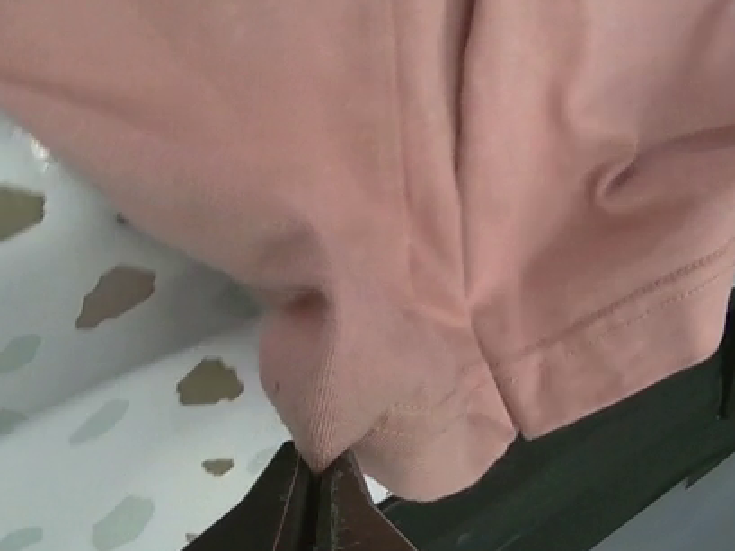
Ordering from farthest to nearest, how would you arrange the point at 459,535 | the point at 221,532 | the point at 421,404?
the point at 459,535 > the point at 421,404 > the point at 221,532

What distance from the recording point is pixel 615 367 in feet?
0.705

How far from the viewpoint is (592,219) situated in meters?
0.224

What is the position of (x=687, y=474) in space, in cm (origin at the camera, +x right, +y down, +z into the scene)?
(18.2, 11.3, 38.9)

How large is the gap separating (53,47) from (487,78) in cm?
10.9

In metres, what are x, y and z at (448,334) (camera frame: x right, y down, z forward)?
(0.023, 0.017, 0.203)

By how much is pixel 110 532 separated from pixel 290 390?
9.6cm

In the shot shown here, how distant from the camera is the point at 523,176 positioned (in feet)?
0.694

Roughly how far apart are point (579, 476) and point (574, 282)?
0.143 metres

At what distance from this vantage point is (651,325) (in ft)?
0.687

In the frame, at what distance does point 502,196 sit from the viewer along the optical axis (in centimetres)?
20.9

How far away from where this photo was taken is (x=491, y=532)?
0.958ft

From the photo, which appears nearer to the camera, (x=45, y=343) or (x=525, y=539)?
(x=45, y=343)

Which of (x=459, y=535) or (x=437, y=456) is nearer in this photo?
(x=437, y=456)

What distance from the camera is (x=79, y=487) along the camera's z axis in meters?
0.176

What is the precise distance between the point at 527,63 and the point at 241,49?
0.083m

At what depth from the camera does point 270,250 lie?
0.523ft

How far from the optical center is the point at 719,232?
0.199m

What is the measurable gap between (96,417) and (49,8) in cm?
9.4

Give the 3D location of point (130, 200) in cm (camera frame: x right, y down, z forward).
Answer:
(-5.0, -1.6, 14.8)

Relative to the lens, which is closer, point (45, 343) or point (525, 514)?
point (45, 343)

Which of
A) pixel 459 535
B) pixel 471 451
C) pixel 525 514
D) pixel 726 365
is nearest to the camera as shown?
pixel 471 451

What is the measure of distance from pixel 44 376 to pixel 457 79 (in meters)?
0.130
